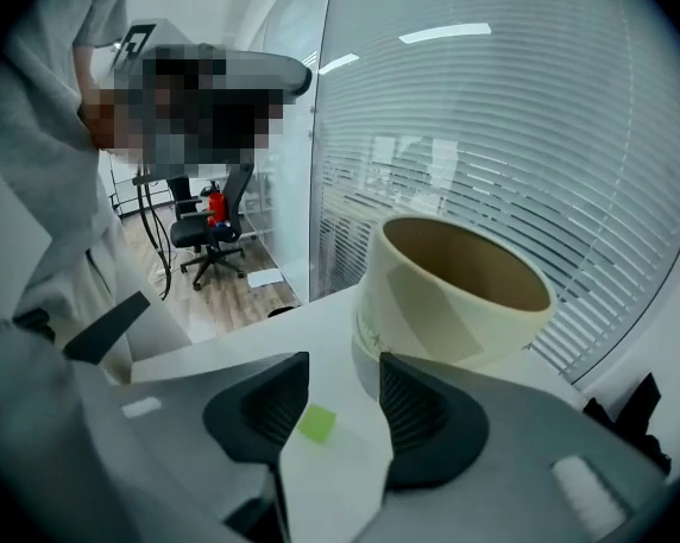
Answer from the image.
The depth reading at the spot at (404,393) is 73 millimeters.
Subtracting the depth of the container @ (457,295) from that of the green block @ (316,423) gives 61 millimeters.
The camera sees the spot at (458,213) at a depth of 340 millimeters.
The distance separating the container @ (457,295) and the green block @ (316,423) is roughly 169 millimeters.
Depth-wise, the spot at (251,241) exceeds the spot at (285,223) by 793 millimeters.
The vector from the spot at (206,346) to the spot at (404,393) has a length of 270 millimeters.
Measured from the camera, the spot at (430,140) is 327 millimeters away.
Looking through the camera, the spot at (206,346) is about 217 millimeters away.
